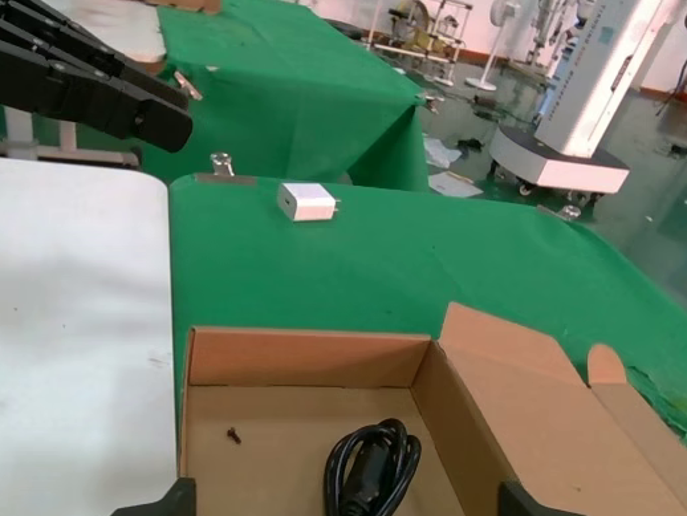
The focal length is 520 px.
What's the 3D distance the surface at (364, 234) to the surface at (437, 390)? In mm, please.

approx 270 mm

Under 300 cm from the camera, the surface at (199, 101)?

Yep.

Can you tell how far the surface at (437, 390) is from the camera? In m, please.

0.377 m from the camera.

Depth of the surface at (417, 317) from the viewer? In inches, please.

The depth is 19.6 in.

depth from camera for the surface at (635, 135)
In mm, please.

It's about 5243 mm away.

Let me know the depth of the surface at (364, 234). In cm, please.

I'd say 61.3 cm.

